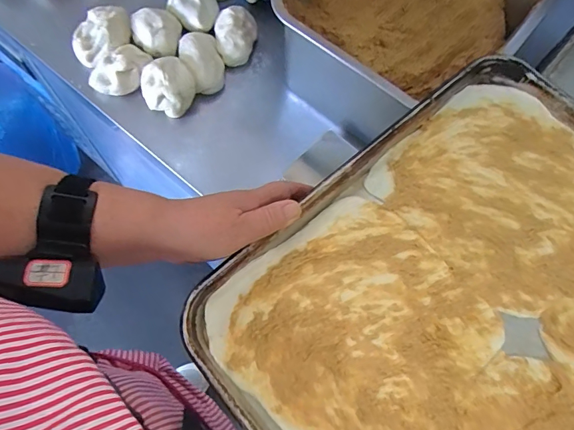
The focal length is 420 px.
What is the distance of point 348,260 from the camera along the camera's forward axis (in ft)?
1.16

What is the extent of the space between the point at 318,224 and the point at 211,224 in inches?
4.04

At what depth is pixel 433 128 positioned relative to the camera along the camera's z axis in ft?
1.34

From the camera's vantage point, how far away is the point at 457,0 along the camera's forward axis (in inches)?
24.56

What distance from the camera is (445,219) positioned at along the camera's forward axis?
37.1 centimetres

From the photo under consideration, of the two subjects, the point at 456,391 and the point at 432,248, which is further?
the point at 432,248

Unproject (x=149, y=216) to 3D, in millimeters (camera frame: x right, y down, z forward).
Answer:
(-101, 1, 305)

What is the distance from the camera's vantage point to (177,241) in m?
0.31

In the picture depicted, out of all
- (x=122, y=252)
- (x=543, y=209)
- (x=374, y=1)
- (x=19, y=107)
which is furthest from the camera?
(x=19, y=107)

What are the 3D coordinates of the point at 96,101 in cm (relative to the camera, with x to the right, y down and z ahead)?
(-27.9, -16.6, 60.5)

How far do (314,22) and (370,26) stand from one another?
0.250ft

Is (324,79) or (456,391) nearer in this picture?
(456,391)

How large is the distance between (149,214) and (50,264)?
2.98 inches

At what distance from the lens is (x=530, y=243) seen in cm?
37.1

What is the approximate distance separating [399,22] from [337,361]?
49.2 centimetres

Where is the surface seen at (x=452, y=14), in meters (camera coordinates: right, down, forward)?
(0.242, -0.294, 0.624)

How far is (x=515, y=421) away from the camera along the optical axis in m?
0.32

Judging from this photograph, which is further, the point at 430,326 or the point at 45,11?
the point at 45,11

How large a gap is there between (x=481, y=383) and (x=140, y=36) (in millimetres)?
602

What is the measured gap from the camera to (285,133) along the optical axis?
632mm

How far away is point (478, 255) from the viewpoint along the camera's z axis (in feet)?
1.19

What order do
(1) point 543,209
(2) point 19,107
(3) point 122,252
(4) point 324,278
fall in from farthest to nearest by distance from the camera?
(2) point 19,107, (1) point 543,209, (4) point 324,278, (3) point 122,252

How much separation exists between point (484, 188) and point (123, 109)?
49.6cm
